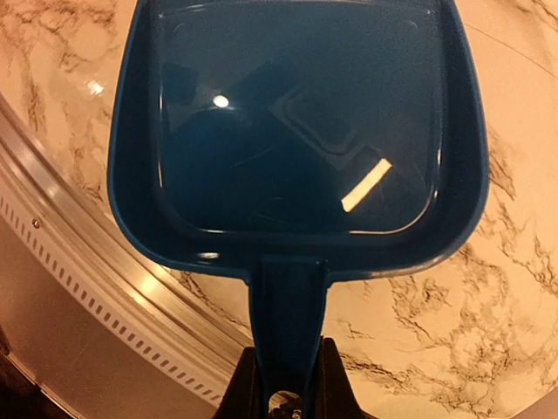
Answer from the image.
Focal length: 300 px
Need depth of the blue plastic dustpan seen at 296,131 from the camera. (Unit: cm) About 10cm
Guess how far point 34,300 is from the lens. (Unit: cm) About 28cm
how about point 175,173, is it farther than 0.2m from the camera Nope
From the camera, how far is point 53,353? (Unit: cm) About 32cm
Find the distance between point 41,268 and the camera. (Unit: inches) About 10in
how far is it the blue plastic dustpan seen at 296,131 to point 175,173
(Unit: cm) About 5cm
